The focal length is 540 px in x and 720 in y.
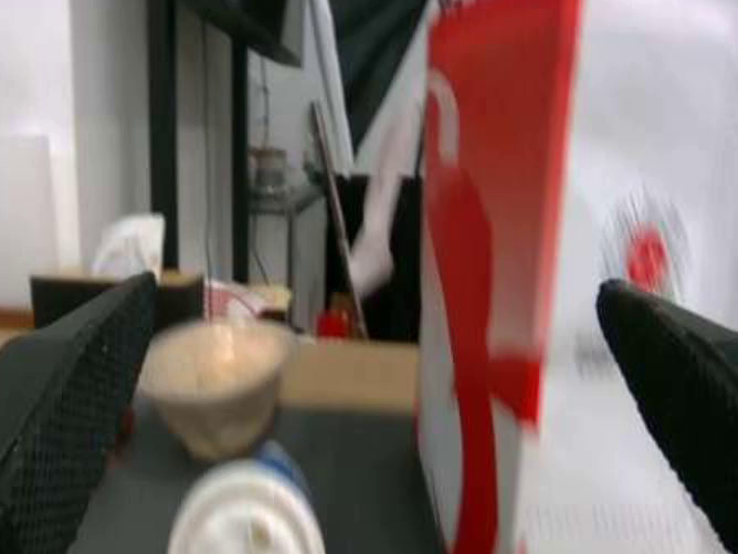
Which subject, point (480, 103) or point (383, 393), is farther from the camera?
point (383, 393)

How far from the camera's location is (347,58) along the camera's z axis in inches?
51.90

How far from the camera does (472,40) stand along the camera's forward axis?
0.925ft

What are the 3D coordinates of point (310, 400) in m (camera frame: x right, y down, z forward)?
(-0.071, 0.111, 0.636)

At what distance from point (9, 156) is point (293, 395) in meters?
0.539

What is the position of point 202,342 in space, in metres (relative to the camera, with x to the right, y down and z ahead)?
(-0.193, 0.056, 0.604)

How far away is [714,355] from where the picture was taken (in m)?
0.093

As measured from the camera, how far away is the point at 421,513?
0.450 metres

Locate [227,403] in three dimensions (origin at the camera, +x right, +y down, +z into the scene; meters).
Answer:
(-0.127, 0.084, 0.469)

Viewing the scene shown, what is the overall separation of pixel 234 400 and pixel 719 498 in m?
0.425

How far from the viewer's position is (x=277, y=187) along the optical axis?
1.983 m

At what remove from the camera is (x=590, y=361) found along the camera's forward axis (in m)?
0.250

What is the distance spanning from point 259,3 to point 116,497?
0.886 meters

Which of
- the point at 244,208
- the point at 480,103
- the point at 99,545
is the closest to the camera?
the point at 480,103

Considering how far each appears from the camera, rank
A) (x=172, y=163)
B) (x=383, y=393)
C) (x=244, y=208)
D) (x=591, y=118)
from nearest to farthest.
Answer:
(x=591, y=118) → (x=383, y=393) → (x=172, y=163) → (x=244, y=208)

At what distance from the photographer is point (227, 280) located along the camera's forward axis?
1.486 metres

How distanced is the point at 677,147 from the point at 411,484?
0.321 metres

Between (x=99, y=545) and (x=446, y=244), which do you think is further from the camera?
(x=99, y=545)

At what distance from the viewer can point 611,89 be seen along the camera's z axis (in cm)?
23.3

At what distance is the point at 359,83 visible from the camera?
4.422 ft

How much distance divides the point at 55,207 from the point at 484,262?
2.528 feet

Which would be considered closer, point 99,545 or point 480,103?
point 480,103

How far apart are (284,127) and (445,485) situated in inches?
106.40
